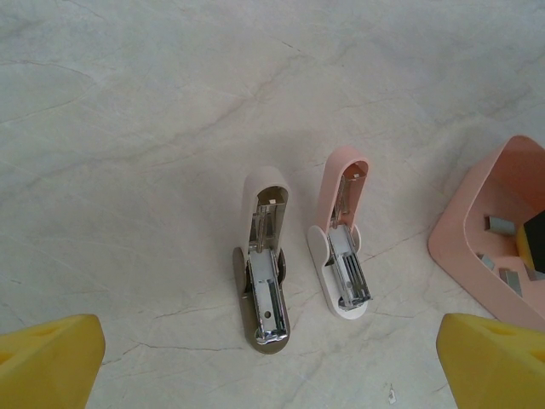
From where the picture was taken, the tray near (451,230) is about 23.4 cm away.
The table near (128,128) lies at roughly 22.9 cm from the camera.
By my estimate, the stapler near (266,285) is 20.0 cm from the camera.
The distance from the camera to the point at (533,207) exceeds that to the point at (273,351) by 10.2 cm.
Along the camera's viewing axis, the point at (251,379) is 19.9 cm out.
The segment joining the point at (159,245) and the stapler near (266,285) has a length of 7.1 cm.
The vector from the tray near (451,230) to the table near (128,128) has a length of 23.7 cm.
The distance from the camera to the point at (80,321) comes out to 8.4 cm.
